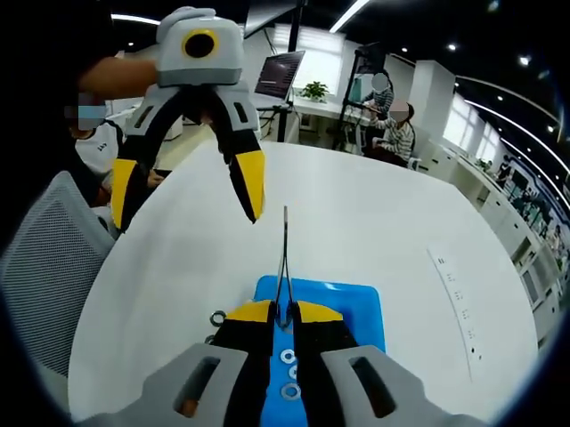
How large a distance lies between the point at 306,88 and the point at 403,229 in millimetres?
2938

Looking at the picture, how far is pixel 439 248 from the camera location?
1.011 ft

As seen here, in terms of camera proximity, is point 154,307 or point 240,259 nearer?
point 154,307

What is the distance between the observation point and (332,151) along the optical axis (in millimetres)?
632

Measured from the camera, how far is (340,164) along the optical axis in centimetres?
55.0

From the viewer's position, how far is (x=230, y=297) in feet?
0.65

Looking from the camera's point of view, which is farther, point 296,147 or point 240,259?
point 296,147

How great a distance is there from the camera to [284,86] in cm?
61.3

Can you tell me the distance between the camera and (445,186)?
2.103 feet

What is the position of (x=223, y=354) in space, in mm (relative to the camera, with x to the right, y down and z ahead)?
(-22, 49, 51)

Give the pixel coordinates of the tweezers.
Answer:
(285, 253)

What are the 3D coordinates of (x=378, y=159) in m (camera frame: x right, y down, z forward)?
(1.008, -0.635, 1.832)

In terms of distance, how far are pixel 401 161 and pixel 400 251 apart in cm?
181.5

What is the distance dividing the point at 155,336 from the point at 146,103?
0.753 feet

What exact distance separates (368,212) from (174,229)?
0.37 m

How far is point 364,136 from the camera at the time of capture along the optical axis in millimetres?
2027

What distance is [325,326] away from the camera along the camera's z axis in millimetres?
77

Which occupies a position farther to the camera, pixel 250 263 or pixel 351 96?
pixel 351 96
